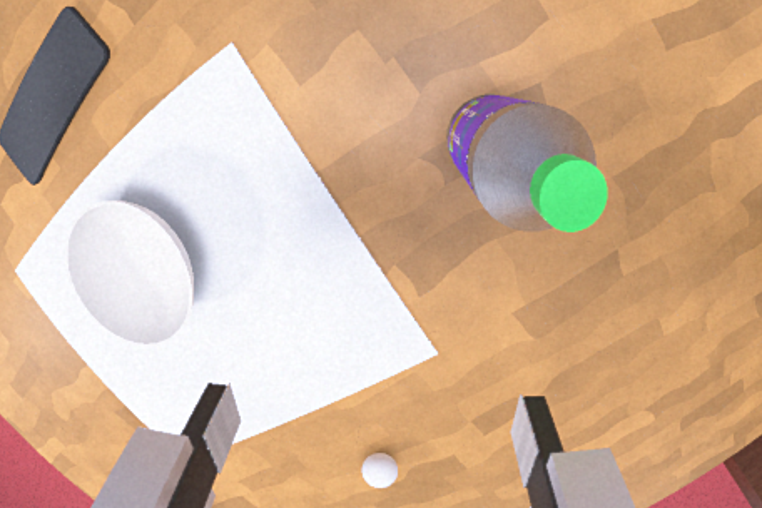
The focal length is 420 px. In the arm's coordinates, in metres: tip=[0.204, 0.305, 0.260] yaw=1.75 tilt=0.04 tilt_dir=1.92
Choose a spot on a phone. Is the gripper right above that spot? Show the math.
Phone: at (52, 92)
Going straight down, the gripper lands at: (384, 214)
Gap right in the image ≈ -0.297 m
Gap up in the image ≈ 0.122 m
Image right, in the arm's axes = (cos(yaw), sin(yaw)) = (cos(1.75), sin(1.75)) = (-0.178, 0.984)
Image up, in the arm's axes = (-sin(yaw), cos(yaw)) = (-0.984, -0.178)
Move = gap right × image right + gap up × image up = -0.297 × (-0.178, 0.984) + 0.122 × (-0.984, -0.178) = (-0.067, -0.314) m
Target = tip + move = (0.204, 0.305) + (-0.067, -0.314) = (0.137, -0.009) m
Distance to move = √((-0.067)² + (-0.314)²) = 0.321 m
Lined up (within 0.02 m)? 0.321 ≥ 0.02, so no
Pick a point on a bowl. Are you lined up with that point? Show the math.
Bowl: at (129, 273)
Going straight down, the gripper lands at: (384, 214)
Gap right in the image ≈ -0.239 m
Gap up in the image ≈ -0.051 m
Image right, in the arm's axes = (cos(yaw), sin(yaw)) = (cos(1.75), sin(1.75)) = (-0.178, 0.984)
Image up, in the arm's axes = (-sin(yaw), cos(yaw)) = (-0.984, -0.178)
Move = gap right × image right + gap up × image up = -0.239 × (-0.178, 0.984) + (-0.051) × (-0.984, -0.178) = (0.093, -0.226) m
Target = tip + move = (0.204, 0.305) + (0.093, -0.226) = (0.297, 0.079) m
Distance to move = √(0.093² + (-0.226)²) = 0.244 m
Lined up (within 0.02 m)? 0.244 ≥ 0.02, so no
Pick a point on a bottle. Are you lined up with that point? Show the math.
Bottle: at (520, 156)
Going straight down, the gripper lands at: (384, 214)
Gap right in the image ≈ 0.062 m
Gap up in the image ≈ 0.072 m
Image right, in the arm's axes = (cos(yaw), sin(yaw)) = (cos(1.75), sin(1.75)) = (-0.178, 0.984)
Image up, in the arm's axes = (-sin(yaw), cos(yaw)) = (-0.984, -0.178)
Move = gap right × image right + gap up × image up = 0.062 × (-0.178, 0.984) + 0.072 × (-0.984, -0.178) = (-0.082, 0.048) m
Target = tip + move = (0.204, 0.305) + (-0.082, 0.048) = (0.122, 0.353) m
Distance to move = √((-0.082)² + 0.048²) = 0.095 m
Lined up (within 0.02 m)? 0.095 ≥ 0.02, so no
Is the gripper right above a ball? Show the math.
Ball: at (380, 470)
Going straight down, the gripper lands at: (384, 214)
Gap right in the image ≈ -0.006 m
Gap up in the image ≈ -0.267 m
Image right, in the arm's axes = (cos(yaw), sin(yaw)) = (cos(1.75), sin(1.75)) = (-0.178, 0.984)
Image up, in the arm's axes = (-sin(yaw), cos(yaw)) = (-0.984, -0.178)
Move = gap right × image right + gap up × image up = -0.006 × (-0.178, 0.984) + (-0.267) × (-0.984, -0.178) = (0.264, 0.042) m
Target = tip + move = (0.204, 0.305) + (0.264, 0.042) = (0.468, 0.347) m
Distance to move = √(0.264² + 0.042²) = 0.267 m
Lined up (within 0.02 m)? 0.267 ≥ 0.02, so no
